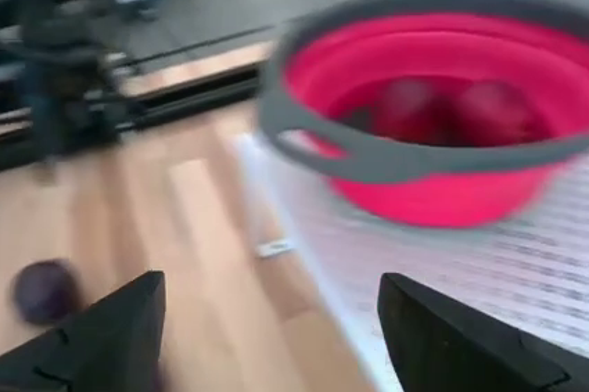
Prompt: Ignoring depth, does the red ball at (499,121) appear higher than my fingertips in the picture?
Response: yes

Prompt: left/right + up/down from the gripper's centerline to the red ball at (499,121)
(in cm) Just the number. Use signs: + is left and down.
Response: (-15.7, -1.1)

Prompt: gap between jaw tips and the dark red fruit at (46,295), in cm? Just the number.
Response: 33.4

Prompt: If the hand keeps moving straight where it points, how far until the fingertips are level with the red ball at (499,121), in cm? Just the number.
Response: 18.4

